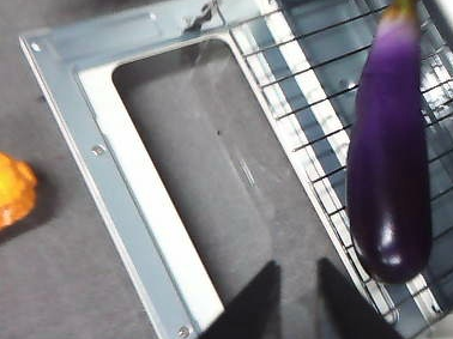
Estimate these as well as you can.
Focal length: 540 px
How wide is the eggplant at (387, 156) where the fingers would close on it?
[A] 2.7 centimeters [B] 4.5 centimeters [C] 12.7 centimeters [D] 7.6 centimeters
[B]
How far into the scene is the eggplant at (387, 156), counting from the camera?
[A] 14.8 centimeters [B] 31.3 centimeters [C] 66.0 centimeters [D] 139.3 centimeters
[B]
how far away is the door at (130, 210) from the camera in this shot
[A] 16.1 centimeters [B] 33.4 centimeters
[B]
